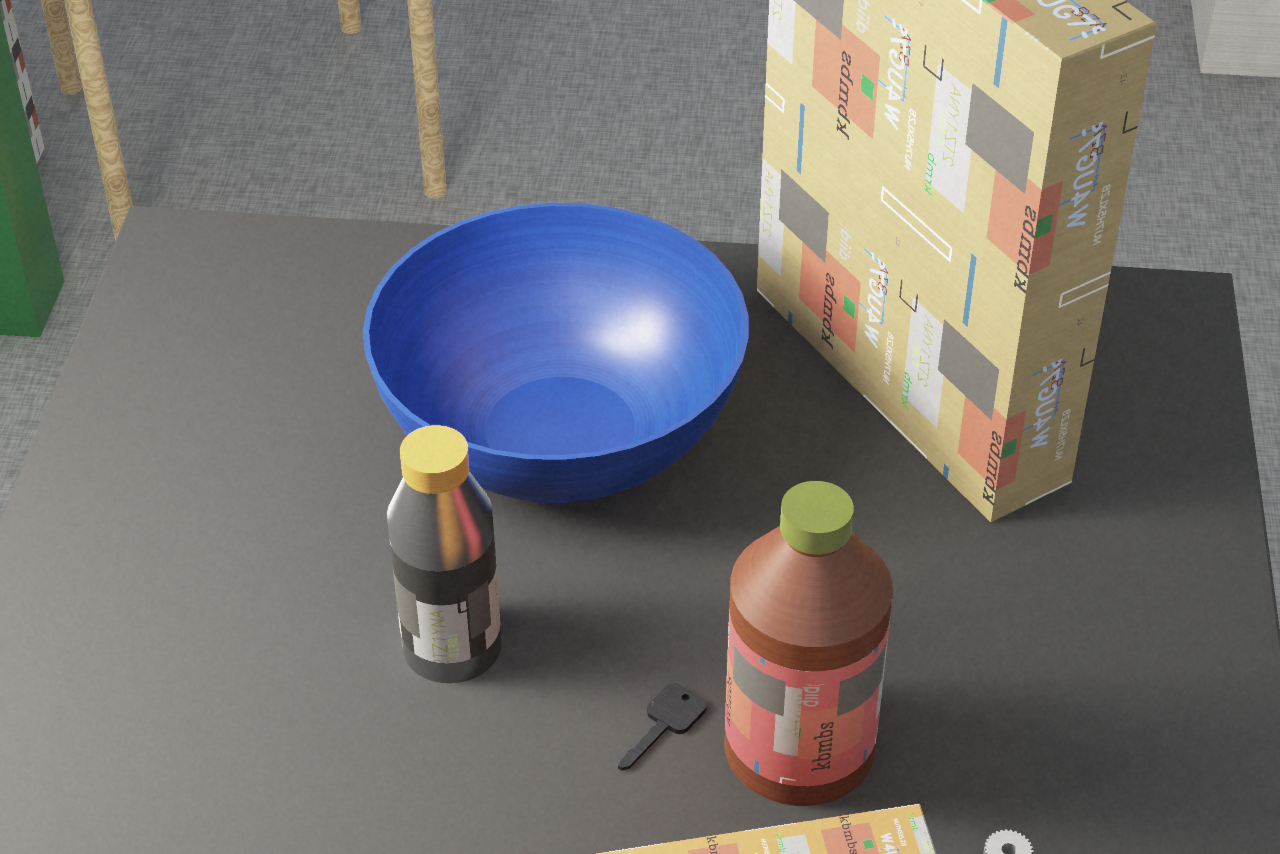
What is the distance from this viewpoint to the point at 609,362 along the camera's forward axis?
48.42 inches

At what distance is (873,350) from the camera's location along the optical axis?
1.192 meters

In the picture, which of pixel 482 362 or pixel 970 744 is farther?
pixel 482 362

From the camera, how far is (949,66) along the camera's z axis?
1030 millimetres

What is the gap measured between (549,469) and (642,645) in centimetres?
9.7

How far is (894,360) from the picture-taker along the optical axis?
1.177m

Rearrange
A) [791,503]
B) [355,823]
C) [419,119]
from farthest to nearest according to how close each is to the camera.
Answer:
[419,119] > [355,823] > [791,503]

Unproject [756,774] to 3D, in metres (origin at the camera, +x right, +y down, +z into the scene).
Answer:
(0.053, 0.157, 1.025)

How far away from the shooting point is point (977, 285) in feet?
3.542

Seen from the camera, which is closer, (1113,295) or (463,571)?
(463,571)

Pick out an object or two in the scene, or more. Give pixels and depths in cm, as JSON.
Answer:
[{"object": "bowl", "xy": [559, 346], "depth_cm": 123.6}]

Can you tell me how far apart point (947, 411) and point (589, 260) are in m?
0.217

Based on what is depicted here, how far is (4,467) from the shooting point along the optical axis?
97.22 inches

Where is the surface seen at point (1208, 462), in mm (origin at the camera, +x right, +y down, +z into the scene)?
(297, 19, 1185)

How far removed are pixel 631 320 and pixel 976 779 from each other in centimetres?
33.0

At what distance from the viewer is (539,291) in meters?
1.235

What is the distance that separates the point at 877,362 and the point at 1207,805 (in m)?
0.295

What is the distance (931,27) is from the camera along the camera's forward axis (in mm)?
1031
